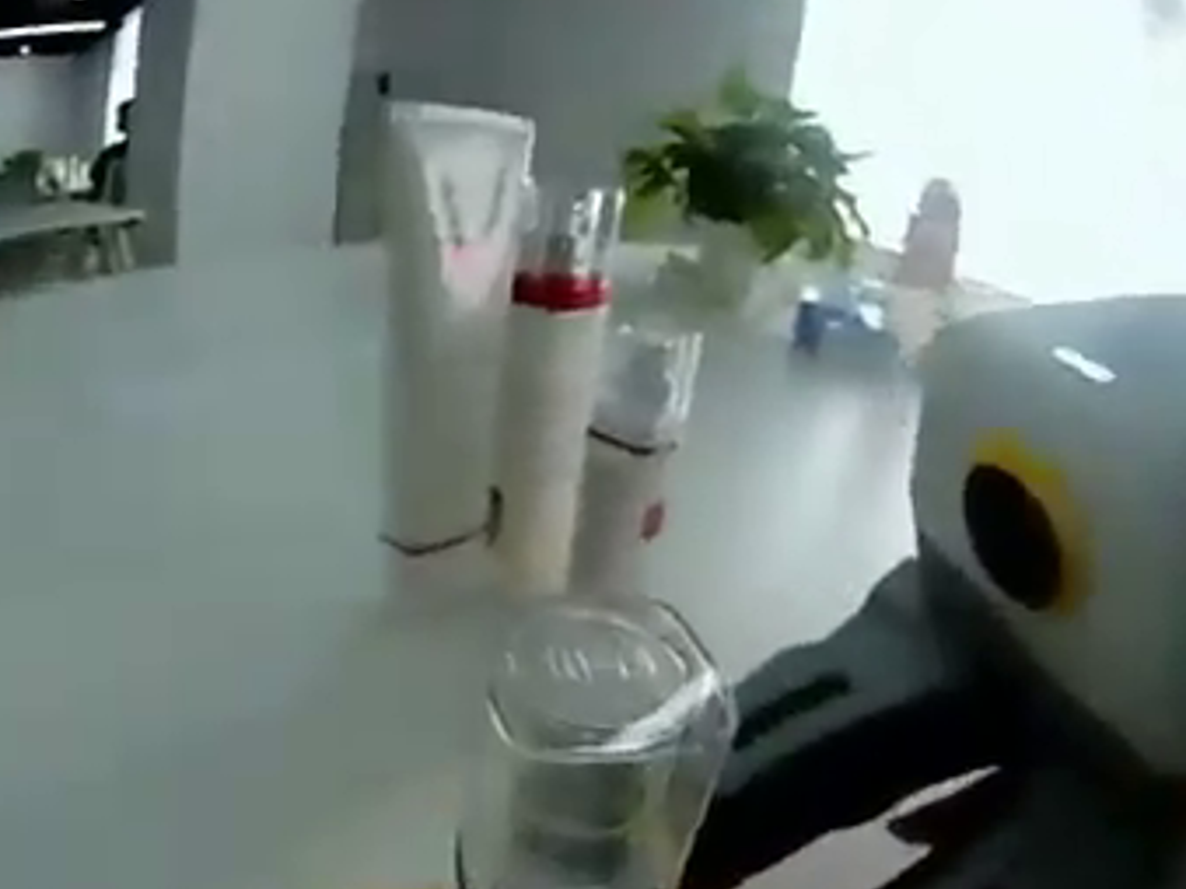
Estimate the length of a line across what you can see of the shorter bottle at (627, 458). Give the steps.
Real span ≈ 3.0 cm
Edges: (585, 450), (670, 467)
Span in the image = √((670 − 585)² + (467 − 450)²) = 87 px
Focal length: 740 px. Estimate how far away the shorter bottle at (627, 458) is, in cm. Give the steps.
Distance from the camera = focal length × real span ÷ span in the image = 740 × 3.0 ÷ 87 = 25.5 cm
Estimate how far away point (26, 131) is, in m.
3.27
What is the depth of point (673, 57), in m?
2.07
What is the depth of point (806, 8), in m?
1.76
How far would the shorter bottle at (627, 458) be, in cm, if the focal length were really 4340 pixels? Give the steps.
Distance from the camera = focal length × real span ÷ span in the image = 4340 × 3.0 ÷ 87 = 149.7 cm
